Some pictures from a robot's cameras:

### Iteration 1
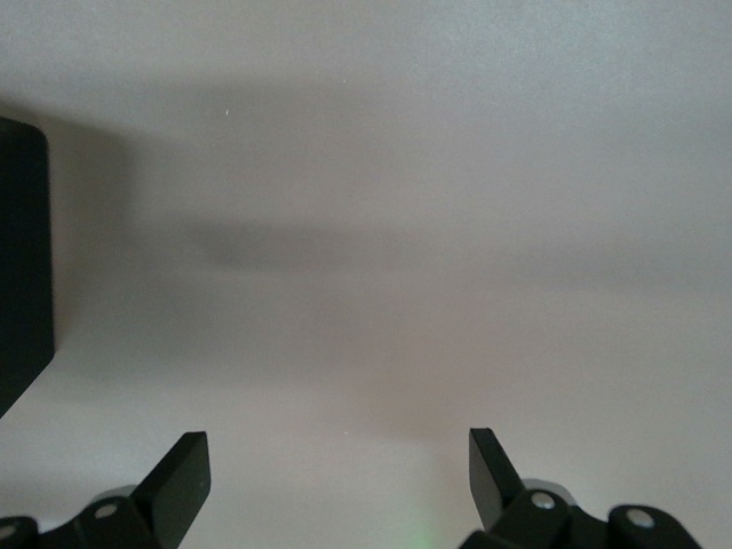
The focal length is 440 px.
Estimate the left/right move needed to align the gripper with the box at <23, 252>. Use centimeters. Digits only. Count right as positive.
-24.4


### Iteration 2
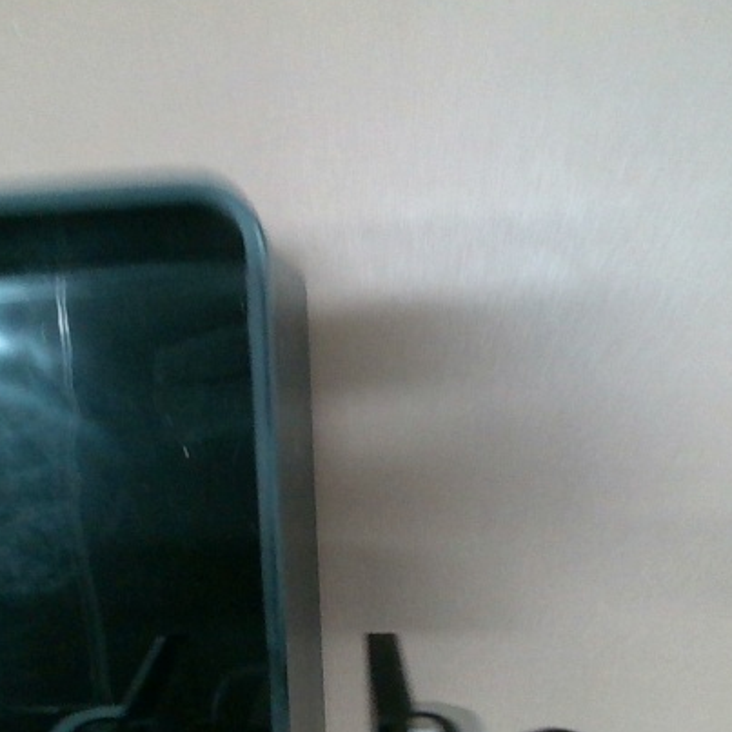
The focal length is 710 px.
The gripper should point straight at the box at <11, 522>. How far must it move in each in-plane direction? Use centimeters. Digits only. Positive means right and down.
-9.3, -1.6

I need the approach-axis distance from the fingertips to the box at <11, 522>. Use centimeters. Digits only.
7.3

